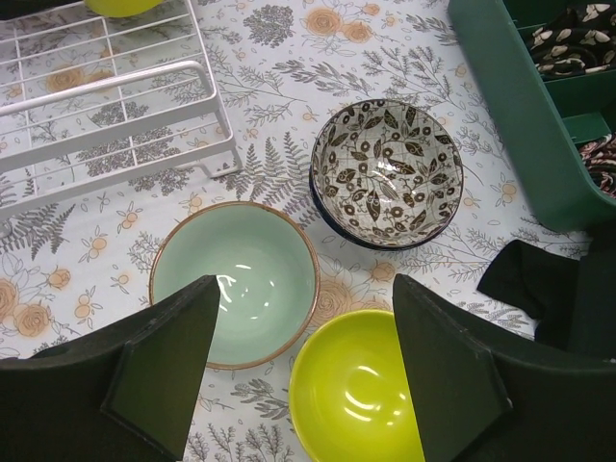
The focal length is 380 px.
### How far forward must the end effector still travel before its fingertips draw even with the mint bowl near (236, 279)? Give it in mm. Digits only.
85

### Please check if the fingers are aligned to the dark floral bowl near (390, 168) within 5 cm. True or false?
false

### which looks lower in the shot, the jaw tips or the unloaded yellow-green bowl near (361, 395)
the unloaded yellow-green bowl near (361, 395)

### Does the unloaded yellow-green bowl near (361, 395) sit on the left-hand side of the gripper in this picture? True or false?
false

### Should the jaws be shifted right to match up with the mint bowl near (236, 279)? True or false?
false

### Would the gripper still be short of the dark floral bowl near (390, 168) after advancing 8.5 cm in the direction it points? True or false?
true

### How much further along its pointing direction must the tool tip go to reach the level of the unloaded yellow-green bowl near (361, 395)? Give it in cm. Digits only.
0.8

